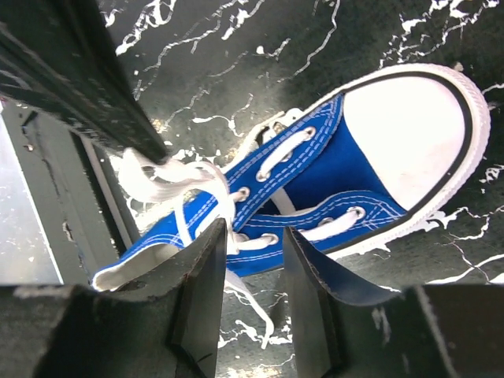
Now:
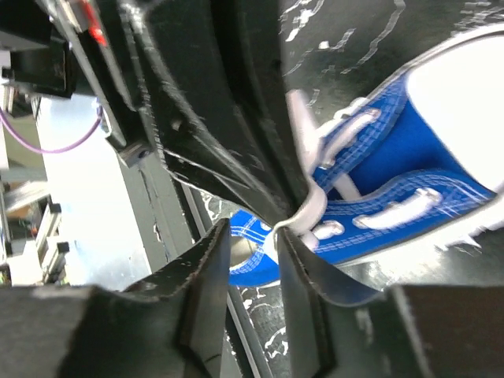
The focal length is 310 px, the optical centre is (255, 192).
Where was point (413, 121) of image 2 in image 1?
[344, 143]
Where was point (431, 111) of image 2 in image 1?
[361, 135]
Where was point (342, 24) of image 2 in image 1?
[279, 32]
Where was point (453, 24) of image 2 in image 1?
[381, 52]
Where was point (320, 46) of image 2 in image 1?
[256, 51]
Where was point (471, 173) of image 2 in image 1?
[390, 194]
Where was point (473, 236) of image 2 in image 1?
[385, 243]
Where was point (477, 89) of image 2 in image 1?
[399, 120]
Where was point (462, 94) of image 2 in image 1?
[387, 123]
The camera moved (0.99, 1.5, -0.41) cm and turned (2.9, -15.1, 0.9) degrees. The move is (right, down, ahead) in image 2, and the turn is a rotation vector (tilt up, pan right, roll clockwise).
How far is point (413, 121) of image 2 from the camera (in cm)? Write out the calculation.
In image 1: (344, 143)
Lens distortion: small
Without the rotation = (344, 143) rotated by (-2.9, 15.1, -0.9) degrees = (440, 152)
Parallax in y = 152 − 121 = 31 px
Pixels from centre = 152 − 192 = -40 px
Depth = (focal length × move down − pixels from centre × move ahead) / parallax = (310 × 1.5 − (-40) × (-0.41)) / 31 = (465 − 16.4) / 31 = 448.6 / 31 = 14.5 cm
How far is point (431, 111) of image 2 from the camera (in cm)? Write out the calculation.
In image 1: (361, 135)
Lens distortion: small
Without the rotation = (361, 135) rotated by (-2.9, 15.1, -0.9) degrees = (461, 142)
Parallax in y = 142 − 111 = 31 px
Pixels from centre = 142 − 192 = -50 px
Depth = (focal length × move down − pixels from centre × move ahead) / parallax = (310 × 1.5 − (-50) × (-0.41)) / 31 = (465 − 20.5) / 31 = 444.5 / 31 = 14.3 cm
